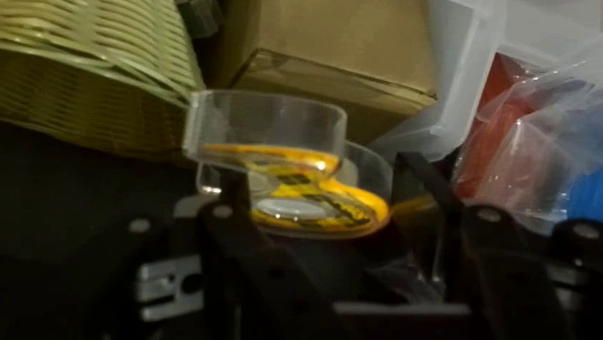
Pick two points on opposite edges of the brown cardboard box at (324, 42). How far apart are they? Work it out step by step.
Real span ≈ 12.6 cm
Edges: (222, 4), (435, 84)
Span in pixels = √((435 - 222)² + (84 - 4)²) = 228 px
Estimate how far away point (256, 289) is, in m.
0.09
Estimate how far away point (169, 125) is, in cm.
35.1
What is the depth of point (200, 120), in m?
0.15
